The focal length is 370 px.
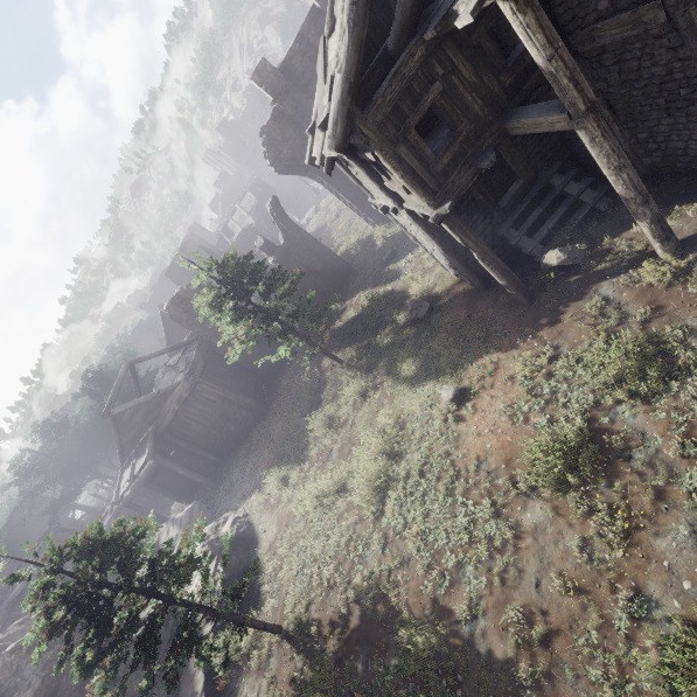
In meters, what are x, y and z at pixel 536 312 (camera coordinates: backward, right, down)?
(-11.34, 5.62, -1.09)

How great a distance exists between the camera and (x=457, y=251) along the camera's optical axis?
12734 millimetres

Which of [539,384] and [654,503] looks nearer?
[654,503]

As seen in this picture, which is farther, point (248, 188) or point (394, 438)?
point (248, 188)

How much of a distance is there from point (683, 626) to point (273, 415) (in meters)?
19.4

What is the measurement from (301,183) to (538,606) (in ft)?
267

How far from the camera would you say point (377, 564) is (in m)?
10.8

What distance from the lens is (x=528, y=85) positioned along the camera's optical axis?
8.89 metres

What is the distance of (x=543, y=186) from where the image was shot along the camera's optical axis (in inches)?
476

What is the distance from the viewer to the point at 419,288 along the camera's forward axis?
56.9 ft

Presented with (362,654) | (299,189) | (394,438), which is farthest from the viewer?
(299,189)

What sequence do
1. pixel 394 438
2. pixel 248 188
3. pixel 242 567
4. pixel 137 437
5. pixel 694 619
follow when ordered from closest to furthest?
pixel 694 619 → pixel 394 438 → pixel 242 567 → pixel 137 437 → pixel 248 188

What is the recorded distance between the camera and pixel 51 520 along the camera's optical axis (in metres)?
40.4

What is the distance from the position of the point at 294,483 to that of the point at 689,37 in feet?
57.7

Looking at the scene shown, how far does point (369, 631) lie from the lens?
390 inches

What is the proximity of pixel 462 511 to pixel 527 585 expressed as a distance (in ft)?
7.09

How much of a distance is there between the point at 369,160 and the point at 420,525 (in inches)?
405

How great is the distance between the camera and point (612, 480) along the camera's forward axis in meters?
7.53

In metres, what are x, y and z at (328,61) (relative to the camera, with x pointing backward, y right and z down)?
(-10.86, -0.61, -8.46)

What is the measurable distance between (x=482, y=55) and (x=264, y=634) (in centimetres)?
1812

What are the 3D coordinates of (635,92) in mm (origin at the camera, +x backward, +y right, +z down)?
(-8713, 6630, -5924)

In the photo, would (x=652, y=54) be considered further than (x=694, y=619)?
Yes

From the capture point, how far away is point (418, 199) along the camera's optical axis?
977cm
